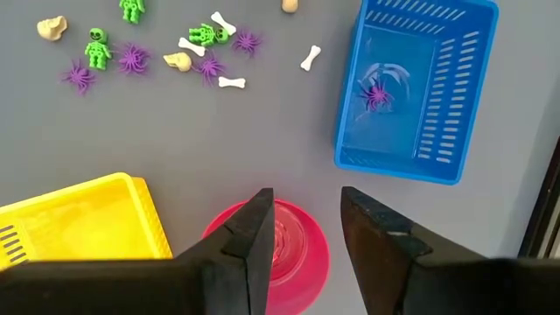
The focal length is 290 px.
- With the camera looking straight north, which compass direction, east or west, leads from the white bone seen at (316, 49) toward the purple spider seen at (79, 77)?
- west
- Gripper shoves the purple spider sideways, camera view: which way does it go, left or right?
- left
